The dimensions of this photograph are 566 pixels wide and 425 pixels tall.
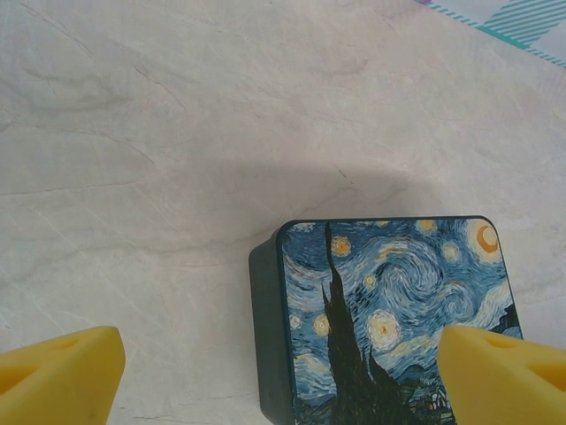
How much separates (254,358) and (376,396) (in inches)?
3.59

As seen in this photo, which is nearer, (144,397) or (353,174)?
(144,397)

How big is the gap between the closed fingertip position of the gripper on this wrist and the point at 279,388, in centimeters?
12.0

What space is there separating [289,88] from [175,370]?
25.2 centimetres

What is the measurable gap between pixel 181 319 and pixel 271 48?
0.828 ft

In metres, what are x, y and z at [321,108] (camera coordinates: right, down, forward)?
(0.041, -0.099, 0.327)

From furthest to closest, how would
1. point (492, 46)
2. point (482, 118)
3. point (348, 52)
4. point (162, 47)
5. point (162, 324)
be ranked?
1. point (492, 46)
2. point (482, 118)
3. point (348, 52)
4. point (162, 47)
5. point (162, 324)

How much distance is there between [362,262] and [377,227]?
26 millimetres

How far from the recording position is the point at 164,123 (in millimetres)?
272

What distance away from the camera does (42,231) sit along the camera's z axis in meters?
0.224

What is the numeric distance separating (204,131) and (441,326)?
0.730 feet

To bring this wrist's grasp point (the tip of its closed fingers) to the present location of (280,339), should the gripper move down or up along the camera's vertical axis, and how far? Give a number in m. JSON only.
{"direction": "down", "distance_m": 0.034}

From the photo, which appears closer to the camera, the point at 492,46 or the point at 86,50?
the point at 86,50

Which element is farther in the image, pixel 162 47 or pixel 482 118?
pixel 482 118

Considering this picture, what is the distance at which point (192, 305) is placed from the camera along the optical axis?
243 mm

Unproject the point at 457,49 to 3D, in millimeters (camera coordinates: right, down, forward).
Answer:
(221, -202, 423)

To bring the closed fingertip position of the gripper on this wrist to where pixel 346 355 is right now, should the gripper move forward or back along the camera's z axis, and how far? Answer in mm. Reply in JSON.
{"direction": "forward", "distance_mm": 99}

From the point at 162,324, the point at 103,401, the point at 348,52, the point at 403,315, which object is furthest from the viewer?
the point at 348,52

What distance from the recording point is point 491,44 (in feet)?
1.475

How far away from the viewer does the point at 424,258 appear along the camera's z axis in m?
0.226

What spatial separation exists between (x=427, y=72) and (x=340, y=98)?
0.434 feet

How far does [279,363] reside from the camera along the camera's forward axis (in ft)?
0.634

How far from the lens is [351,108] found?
34.0cm

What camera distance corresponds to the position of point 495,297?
0.238 meters

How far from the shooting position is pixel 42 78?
25.0 cm

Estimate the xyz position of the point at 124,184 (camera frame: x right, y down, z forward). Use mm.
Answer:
(-111, -21, 249)

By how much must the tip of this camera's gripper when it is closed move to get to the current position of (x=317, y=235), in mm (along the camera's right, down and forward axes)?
(22, -23, 112)
